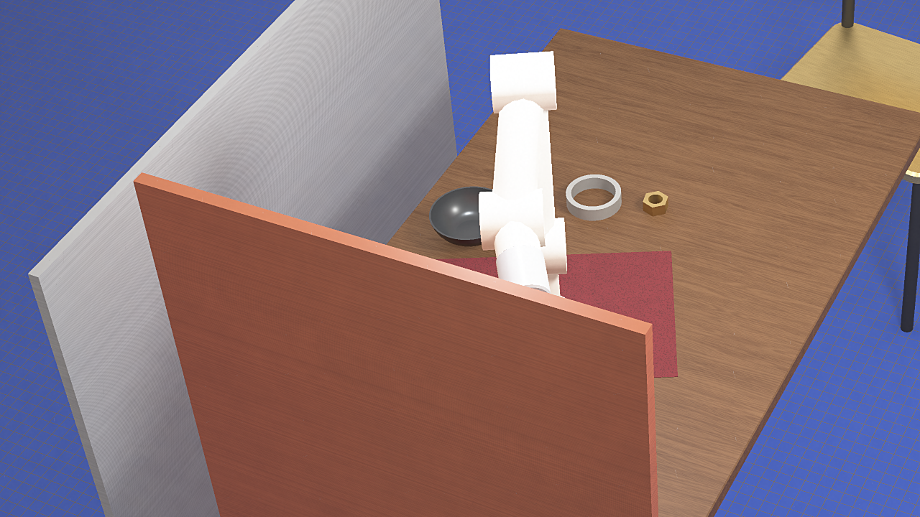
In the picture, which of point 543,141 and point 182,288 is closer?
point 182,288

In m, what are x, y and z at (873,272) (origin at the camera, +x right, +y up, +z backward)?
(0.957, -0.032, -4.555)

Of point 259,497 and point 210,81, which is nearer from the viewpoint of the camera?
point 259,497

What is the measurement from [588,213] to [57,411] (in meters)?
1.65

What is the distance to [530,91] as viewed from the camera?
9.436 ft

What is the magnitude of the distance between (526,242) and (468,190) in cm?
52.4

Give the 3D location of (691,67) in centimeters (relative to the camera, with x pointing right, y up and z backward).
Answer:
(42.6, 35.3, -363.1)

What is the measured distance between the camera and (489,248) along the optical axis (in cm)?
291.0

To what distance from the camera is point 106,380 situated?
3.19m

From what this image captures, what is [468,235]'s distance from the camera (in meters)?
3.33

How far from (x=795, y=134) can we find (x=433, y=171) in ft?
2.90

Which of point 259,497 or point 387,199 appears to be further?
point 387,199

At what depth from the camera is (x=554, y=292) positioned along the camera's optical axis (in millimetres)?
3061

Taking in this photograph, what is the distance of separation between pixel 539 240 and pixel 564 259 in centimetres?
11.5

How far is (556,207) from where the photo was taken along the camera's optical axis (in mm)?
3369

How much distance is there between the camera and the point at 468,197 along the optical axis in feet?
11.05

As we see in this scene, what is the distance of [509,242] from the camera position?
2855 mm
